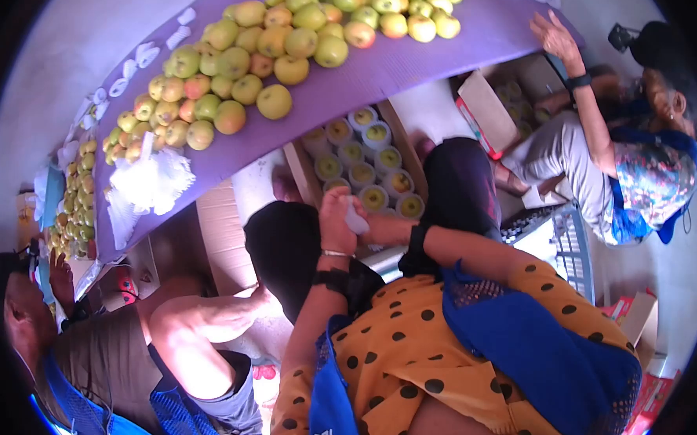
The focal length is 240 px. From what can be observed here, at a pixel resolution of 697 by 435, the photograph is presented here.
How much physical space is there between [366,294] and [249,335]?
719 millimetres

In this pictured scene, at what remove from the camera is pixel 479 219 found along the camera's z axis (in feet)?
1.18

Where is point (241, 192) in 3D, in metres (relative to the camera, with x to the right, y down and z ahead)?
(-0.417, -0.096, 0.869)

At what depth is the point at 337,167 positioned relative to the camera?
0.74m

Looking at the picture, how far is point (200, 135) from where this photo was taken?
15.28 inches

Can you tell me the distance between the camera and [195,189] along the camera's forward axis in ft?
1.43

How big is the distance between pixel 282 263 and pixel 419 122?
70.9 cm

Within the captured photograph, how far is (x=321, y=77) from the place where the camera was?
0.42 metres

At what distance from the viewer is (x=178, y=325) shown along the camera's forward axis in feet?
1.03

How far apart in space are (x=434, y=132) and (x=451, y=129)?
7.6 centimetres

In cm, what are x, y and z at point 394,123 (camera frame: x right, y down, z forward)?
(12.4, -25.1, 60.4)

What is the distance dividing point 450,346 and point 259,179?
0.86 m

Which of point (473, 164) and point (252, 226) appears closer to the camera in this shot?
point (473, 164)

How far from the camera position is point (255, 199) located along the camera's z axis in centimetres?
88.0

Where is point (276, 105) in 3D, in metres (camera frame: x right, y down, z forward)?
(-0.127, -0.198, 0.380)

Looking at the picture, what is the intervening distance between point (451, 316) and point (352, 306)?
0.20m

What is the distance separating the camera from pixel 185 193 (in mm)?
430

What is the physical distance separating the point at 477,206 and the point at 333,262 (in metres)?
0.26

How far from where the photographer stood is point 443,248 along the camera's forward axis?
1.186 ft
